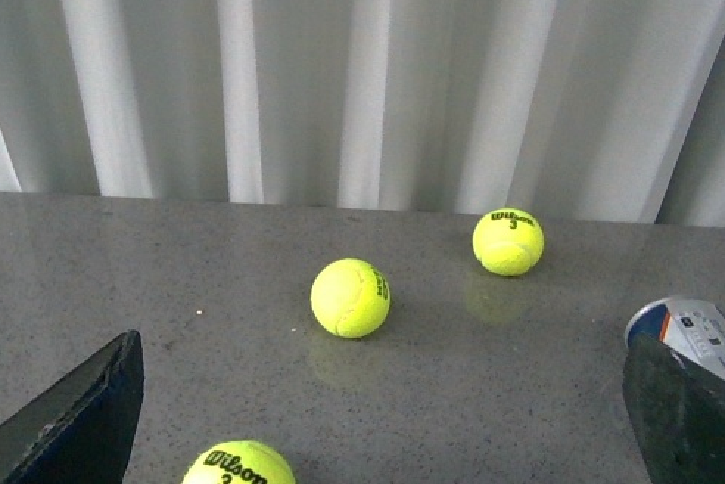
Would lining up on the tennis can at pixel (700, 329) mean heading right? yes
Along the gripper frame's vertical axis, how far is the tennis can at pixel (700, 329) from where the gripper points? down: 19.9 cm
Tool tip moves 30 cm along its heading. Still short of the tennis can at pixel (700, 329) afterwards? no
